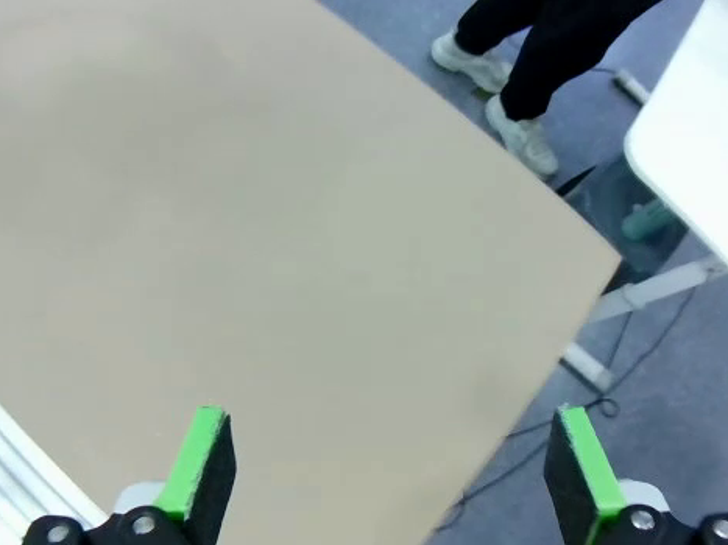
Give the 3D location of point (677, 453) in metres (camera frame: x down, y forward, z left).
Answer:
(0.578, 1.545, -0.994)

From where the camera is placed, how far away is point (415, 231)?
61.3 cm

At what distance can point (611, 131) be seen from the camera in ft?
5.893

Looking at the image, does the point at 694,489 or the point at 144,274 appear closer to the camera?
the point at 144,274

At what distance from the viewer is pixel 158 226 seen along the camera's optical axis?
568mm

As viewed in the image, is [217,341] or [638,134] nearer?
[217,341]

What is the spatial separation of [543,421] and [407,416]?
1081mm

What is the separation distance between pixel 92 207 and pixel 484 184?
0.441 meters

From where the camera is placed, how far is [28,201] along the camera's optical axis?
1.802 ft

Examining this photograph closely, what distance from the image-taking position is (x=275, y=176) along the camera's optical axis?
0.602 meters

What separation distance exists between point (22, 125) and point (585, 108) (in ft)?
5.720

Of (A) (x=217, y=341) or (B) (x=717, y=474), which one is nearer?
(A) (x=217, y=341)

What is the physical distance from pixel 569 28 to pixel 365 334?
92.7cm

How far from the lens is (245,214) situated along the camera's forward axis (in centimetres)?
58.6

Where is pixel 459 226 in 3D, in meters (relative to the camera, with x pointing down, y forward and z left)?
(-0.051, 0.624, -0.106)

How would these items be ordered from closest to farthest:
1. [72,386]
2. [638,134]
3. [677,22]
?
[72,386], [638,134], [677,22]

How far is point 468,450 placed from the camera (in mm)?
563

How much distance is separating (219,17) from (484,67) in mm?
1219

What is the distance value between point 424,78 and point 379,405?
1.391m

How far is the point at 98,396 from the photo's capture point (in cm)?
51.6

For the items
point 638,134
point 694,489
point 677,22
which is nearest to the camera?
point 638,134

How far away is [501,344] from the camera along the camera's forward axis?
59.7cm

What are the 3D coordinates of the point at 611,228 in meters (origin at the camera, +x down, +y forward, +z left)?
(-0.101, 1.193, -0.559)
